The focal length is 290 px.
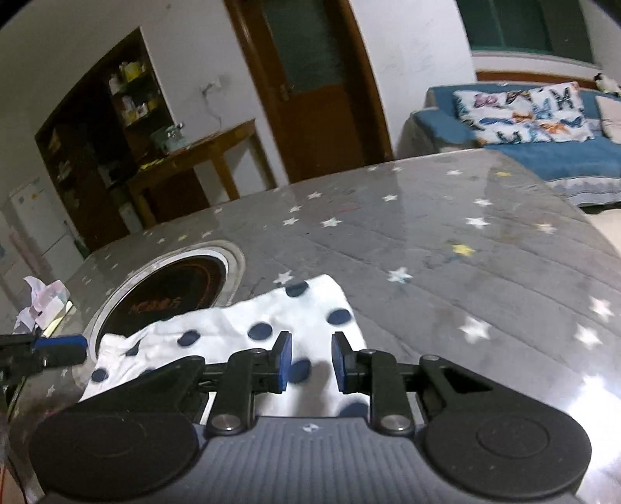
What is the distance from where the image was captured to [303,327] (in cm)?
19.2

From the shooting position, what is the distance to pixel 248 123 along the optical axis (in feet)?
6.240

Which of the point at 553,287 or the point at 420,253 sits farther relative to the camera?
the point at 420,253

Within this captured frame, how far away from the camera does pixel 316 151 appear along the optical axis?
2308 millimetres

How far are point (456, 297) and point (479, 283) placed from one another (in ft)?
0.091

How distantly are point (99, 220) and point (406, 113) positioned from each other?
3665 millimetres

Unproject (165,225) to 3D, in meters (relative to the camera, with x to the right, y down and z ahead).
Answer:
(-0.375, -0.113, 0.675)

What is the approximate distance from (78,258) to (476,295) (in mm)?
3850

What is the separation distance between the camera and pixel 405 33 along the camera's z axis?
142.6cm

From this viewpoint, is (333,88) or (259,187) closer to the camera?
(333,88)

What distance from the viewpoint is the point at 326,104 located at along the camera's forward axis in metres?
2.069

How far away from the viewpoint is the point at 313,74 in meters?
1.945

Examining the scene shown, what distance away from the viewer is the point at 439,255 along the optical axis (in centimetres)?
27.2

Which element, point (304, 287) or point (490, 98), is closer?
point (304, 287)

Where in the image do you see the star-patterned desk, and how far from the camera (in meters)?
[446, 240], 0.285 meters

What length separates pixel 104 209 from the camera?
2.923 m

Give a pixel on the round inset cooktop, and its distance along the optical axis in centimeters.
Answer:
(175, 287), 39.5 centimeters

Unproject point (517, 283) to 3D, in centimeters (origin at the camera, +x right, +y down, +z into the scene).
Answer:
(18.3, 1.3, 20.5)

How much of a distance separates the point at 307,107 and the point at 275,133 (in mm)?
366
